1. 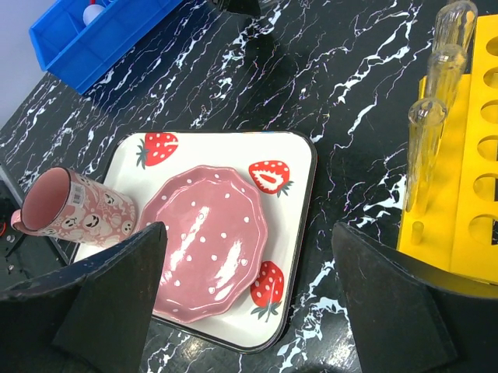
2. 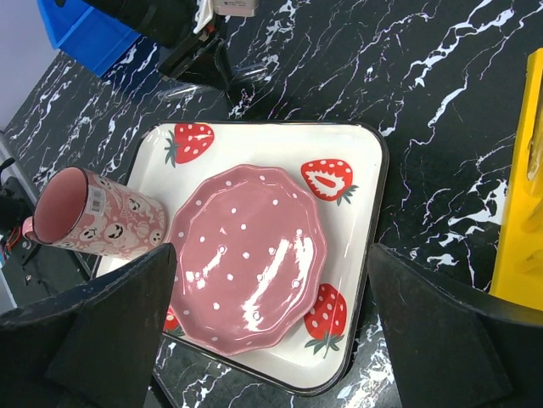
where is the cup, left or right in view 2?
Left.
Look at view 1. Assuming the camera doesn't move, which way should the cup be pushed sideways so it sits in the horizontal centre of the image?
Right.
